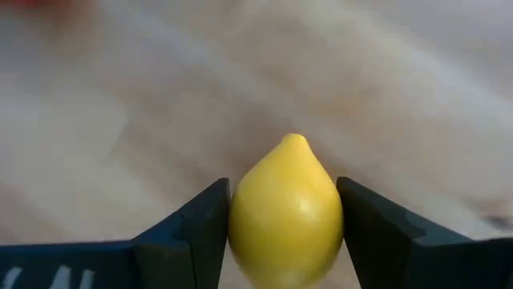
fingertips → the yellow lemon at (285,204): 2.8 cm
